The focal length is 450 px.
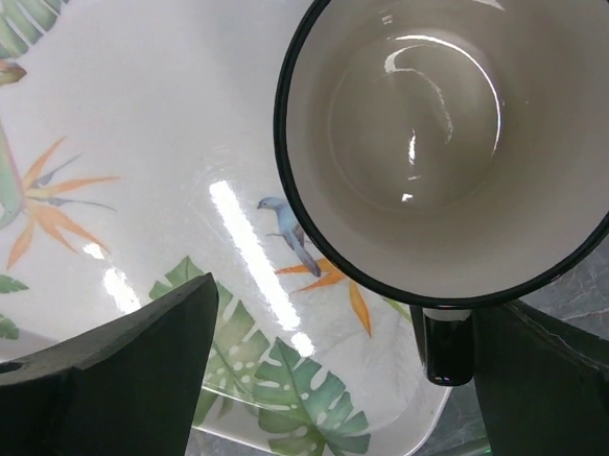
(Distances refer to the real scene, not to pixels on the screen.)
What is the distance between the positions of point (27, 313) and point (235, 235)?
124 mm

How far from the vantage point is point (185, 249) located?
225mm

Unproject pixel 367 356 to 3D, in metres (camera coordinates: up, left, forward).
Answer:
(-0.064, -0.032, 0.223)

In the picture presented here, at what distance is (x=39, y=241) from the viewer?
237mm

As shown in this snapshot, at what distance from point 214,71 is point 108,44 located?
0.05 meters

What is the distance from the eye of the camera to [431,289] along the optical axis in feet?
0.30

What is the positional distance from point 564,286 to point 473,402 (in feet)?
0.24

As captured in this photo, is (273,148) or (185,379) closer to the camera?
(185,379)

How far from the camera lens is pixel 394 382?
0.737 feet

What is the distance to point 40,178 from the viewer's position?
9.02 inches

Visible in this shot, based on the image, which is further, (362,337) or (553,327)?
(362,337)

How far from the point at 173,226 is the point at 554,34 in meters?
0.18

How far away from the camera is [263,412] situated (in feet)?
0.78

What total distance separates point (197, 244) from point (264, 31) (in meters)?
0.10

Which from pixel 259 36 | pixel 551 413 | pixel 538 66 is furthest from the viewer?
pixel 259 36

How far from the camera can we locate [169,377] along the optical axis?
0.363 feet

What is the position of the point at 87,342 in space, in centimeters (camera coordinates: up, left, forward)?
(-2.3, 4.3, 9.2)

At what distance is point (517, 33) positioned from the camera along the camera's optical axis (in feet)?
0.36

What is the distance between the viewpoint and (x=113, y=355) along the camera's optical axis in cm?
8.6

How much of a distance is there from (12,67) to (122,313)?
0.13m

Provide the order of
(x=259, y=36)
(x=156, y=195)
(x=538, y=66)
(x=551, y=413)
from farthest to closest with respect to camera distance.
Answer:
(x=156, y=195)
(x=259, y=36)
(x=538, y=66)
(x=551, y=413)

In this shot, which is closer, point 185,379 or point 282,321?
point 185,379

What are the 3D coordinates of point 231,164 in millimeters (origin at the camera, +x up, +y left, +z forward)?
(29, 33, 211)
